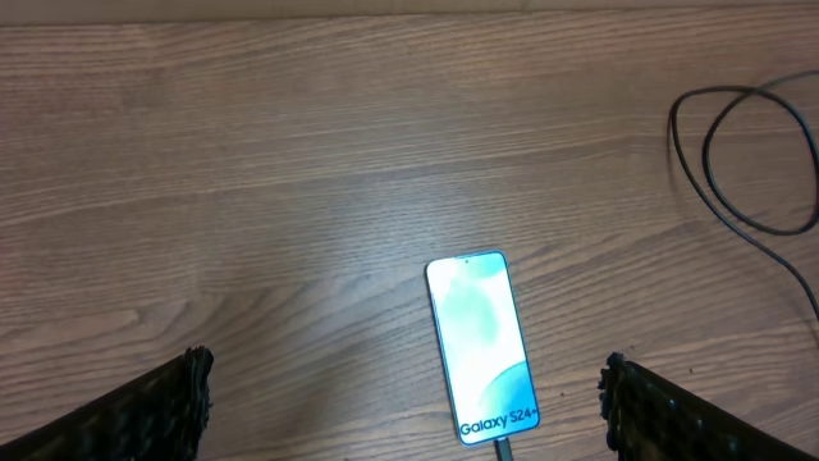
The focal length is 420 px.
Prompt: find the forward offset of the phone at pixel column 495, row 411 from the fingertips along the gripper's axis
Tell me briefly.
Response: About 18.0 centimeters.

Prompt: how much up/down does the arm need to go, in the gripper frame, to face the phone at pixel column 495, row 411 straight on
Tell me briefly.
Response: Just 22.2 centimeters down.

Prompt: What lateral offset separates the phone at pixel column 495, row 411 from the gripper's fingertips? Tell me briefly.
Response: That's 7.3 centimeters to the right.

